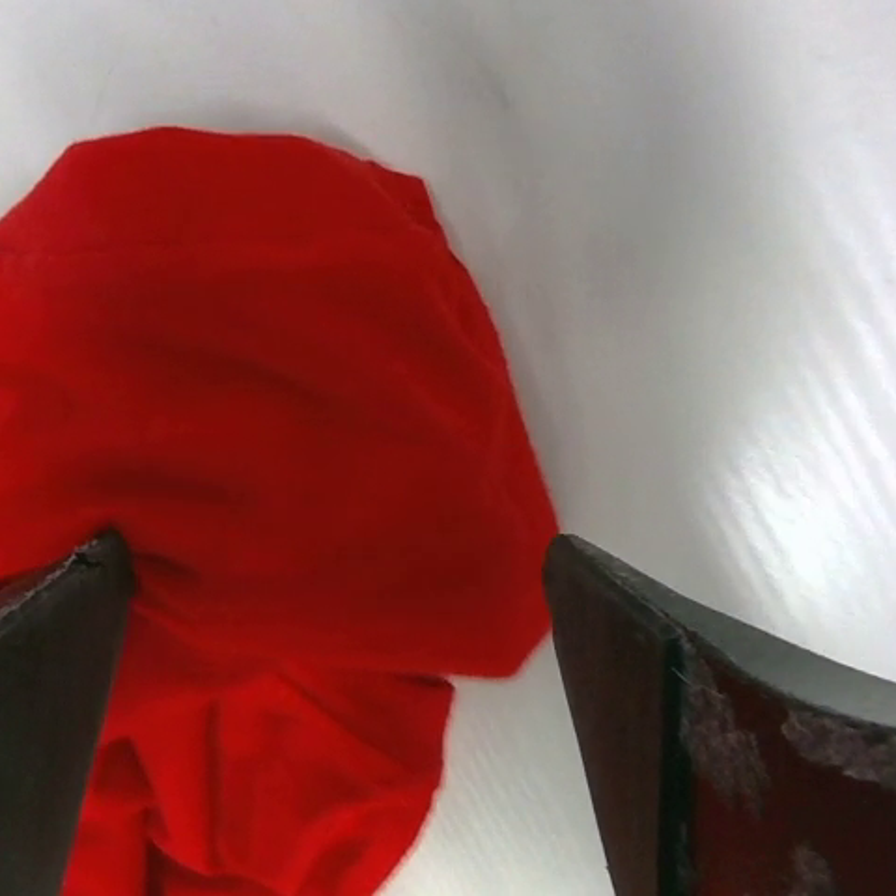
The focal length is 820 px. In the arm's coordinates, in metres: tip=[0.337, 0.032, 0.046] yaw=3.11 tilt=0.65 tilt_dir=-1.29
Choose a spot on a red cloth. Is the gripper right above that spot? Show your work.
Red cloth: at (196, 368)
Where the gripper would land: (352, 573)
Gap right in the picture ≈ -0.028 m
Gap up in the picture ≈ 0.038 m
Picture right, in the arm's axes = (cos(yaw), sin(yaw)) = (cos(3.11), sin(3.11)) = (-1.000, 0.032)
Picture up, in the arm's axes = (-sin(yaw), cos(yaw)) = (-0.032, -1.000)
Move = gap right × picture right + gap up × picture up = -0.028 × (-1.000, 0.032) + 0.038 × (-0.032, -1.000) = (0.027, -0.039) m
New position = tip + move = (0.337, 0.032) + (0.027, -0.039) = (0.364, -0.007) m
Distance to move = √(0.027² + (-0.039)²) = 0.047 m
Lined up (within 0.02 m)? 0.047 ≥ 0.02, so no
